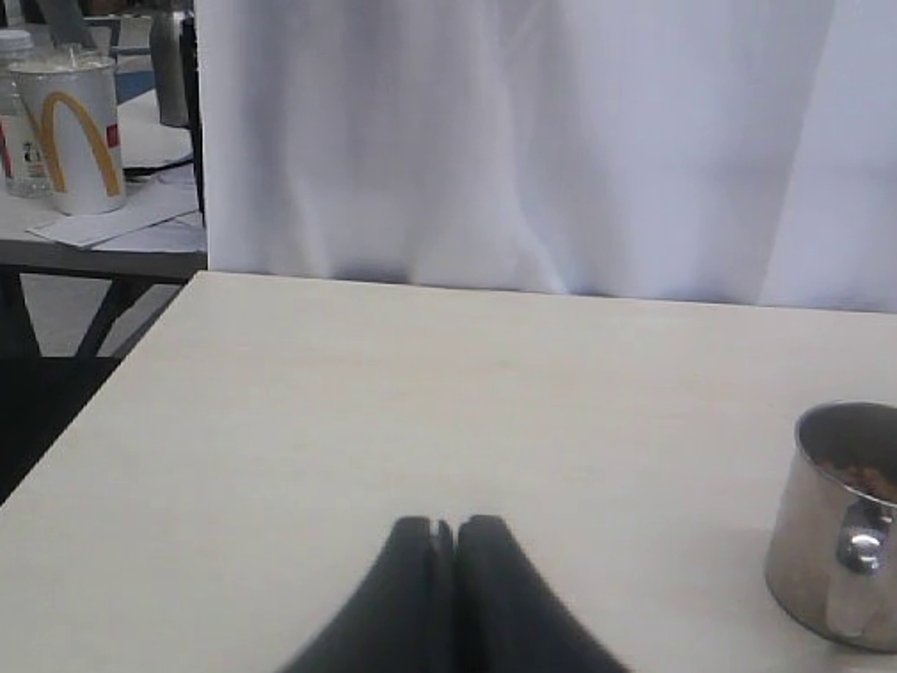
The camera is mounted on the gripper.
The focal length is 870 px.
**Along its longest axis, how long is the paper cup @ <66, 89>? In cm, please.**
~14.3 cm

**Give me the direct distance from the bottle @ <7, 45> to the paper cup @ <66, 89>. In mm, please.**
~151 mm

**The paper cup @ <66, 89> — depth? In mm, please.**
~793 mm

